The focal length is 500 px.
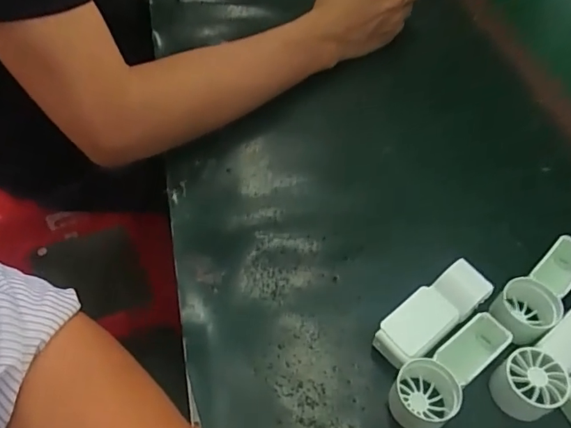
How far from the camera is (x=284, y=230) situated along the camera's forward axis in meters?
0.431

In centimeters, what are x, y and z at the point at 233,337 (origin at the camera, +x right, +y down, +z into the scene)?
(-3.9, 9.2, 36.9)

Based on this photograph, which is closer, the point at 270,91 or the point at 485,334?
the point at 485,334

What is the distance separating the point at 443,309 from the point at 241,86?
27.6 centimetres

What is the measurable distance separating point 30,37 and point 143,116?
0.384ft

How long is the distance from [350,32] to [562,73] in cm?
49.9

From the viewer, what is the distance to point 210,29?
0.592 m

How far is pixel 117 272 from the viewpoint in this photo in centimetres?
90.5

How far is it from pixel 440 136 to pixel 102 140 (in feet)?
1.156

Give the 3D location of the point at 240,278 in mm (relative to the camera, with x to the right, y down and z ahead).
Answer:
(-36, 52, 397)

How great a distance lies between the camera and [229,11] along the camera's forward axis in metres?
0.649

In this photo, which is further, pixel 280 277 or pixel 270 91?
pixel 270 91

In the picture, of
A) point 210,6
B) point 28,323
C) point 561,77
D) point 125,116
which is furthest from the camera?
point 561,77

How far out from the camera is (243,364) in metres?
0.356

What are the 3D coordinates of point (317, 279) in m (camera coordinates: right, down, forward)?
(0.025, 0.052, 0.401)

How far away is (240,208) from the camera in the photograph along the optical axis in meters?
0.430

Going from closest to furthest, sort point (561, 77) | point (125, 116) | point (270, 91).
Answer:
point (125, 116) → point (270, 91) → point (561, 77)

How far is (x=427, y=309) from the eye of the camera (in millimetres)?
361

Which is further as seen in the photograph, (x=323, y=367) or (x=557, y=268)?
(x=557, y=268)

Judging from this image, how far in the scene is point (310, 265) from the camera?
16.11 inches

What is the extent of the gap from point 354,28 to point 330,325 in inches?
13.60

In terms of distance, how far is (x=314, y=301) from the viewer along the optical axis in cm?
39.0

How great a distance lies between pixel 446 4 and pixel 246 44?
0.254m
